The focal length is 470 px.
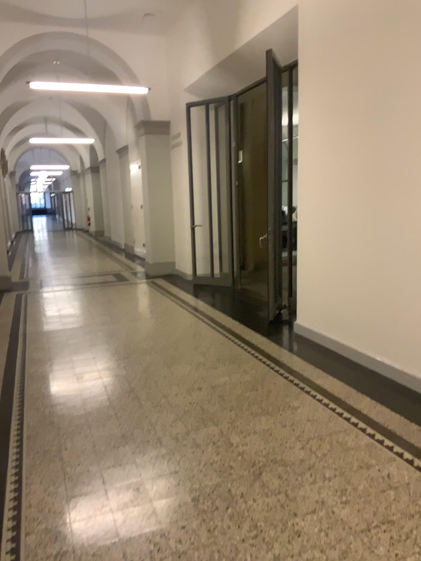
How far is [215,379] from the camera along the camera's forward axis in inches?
154

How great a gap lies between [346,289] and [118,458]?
2576 mm

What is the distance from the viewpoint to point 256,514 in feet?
7.36

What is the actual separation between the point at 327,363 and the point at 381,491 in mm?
1830

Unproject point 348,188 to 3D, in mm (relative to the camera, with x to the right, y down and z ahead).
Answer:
(1245, -769, 4168)

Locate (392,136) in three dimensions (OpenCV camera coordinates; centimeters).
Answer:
(141, -107, 360)

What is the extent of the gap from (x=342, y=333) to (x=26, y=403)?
2845mm

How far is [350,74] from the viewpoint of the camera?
13.1ft

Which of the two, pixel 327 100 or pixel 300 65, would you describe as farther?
pixel 300 65

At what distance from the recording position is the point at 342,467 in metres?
2.62

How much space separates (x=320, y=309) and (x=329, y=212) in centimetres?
101

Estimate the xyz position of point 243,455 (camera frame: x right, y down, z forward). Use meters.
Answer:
(0.20, 1.07, 2.75)

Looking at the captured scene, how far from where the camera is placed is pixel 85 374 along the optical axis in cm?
405

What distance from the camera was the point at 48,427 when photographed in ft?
10.4

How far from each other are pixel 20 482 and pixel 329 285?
126 inches

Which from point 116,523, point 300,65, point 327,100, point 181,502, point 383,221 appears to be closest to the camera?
point 116,523

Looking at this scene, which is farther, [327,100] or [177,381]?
[327,100]

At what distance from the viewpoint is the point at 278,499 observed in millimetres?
2348

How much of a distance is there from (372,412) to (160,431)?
147cm

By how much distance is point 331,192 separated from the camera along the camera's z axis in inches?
175

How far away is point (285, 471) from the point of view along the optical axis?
2.59 m

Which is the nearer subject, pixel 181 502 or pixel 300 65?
pixel 181 502

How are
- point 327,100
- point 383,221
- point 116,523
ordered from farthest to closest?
point 327,100 → point 383,221 → point 116,523
